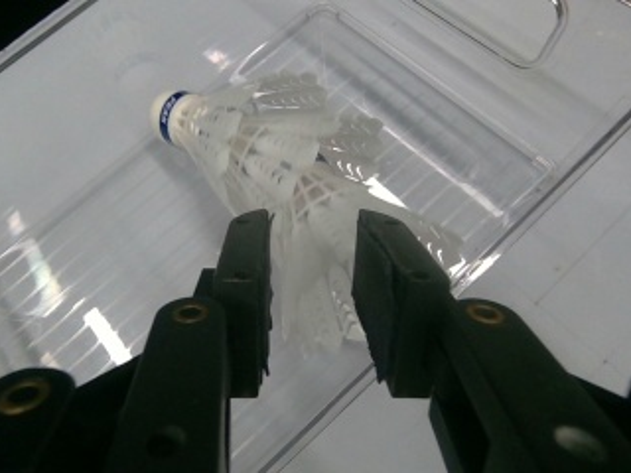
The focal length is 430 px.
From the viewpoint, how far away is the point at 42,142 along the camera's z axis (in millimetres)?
222

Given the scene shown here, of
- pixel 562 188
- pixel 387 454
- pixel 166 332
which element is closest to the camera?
pixel 166 332

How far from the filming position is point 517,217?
0.189 m

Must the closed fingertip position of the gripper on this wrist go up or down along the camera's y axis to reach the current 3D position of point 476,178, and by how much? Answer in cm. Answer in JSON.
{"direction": "up", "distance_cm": 3.2}

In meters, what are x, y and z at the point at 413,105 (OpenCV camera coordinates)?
(0.046, -0.063, 0.211)

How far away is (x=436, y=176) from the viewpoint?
19.7 cm

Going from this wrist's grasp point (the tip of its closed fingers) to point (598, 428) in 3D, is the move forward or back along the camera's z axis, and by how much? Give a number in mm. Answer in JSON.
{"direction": "back", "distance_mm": 61}

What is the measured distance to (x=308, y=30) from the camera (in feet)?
0.762

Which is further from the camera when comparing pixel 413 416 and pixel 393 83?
pixel 393 83

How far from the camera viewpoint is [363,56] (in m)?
0.223

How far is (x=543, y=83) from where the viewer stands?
21.0 centimetres

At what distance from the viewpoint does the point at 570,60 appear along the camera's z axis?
213 millimetres

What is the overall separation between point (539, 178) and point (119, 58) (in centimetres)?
22.8

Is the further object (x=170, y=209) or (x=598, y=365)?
(x=170, y=209)

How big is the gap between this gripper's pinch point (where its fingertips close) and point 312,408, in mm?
83

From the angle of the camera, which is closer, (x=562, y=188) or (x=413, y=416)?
(x=413, y=416)

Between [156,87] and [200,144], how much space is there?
8.4 centimetres

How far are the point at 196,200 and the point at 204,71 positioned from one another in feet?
0.253

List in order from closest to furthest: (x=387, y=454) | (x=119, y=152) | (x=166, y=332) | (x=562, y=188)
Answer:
(x=166, y=332) < (x=387, y=454) < (x=562, y=188) < (x=119, y=152)

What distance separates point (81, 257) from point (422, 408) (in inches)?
6.50

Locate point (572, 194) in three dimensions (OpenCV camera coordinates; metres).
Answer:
(0.109, -0.018, 0.191)

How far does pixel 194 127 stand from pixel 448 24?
0.145 meters

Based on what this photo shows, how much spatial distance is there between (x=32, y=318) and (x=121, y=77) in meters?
0.137

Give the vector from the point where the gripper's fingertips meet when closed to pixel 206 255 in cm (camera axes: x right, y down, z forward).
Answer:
(-4.9, 0.2, 7.9)

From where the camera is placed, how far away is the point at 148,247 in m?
0.195

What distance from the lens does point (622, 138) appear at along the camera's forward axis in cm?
19.8

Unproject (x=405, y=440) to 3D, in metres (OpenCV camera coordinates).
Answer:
(0.033, 0.076, 0.163)
